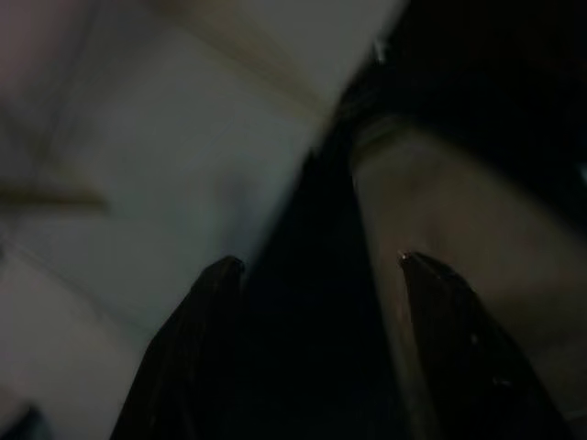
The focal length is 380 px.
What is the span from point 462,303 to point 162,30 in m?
0.880

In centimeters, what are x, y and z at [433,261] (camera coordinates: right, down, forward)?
(3.7, 1.2, 10.1)

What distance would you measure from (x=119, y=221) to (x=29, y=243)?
243 millimetres

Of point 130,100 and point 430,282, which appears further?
point 130,100

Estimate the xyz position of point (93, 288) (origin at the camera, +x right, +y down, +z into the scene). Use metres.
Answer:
(-0.474, 0.162, 0.869)

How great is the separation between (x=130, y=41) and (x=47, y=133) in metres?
0.275

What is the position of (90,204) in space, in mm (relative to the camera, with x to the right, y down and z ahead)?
(-456, -31, 826)

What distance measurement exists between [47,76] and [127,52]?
184 millimetres

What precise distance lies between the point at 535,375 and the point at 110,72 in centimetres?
92.3

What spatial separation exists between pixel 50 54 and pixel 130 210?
1.239ft

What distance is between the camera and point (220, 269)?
0.097m

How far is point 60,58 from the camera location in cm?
80.5

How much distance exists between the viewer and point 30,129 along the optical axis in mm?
827

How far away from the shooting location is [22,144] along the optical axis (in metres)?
0.830

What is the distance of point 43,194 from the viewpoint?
2.712ft

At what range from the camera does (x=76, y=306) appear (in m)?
0.885

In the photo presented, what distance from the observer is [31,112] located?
2.686 ft

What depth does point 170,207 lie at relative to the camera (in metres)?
0.800

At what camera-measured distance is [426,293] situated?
0.320ft

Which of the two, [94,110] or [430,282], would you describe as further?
[94,110]

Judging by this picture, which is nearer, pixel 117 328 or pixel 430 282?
pixel 430 282
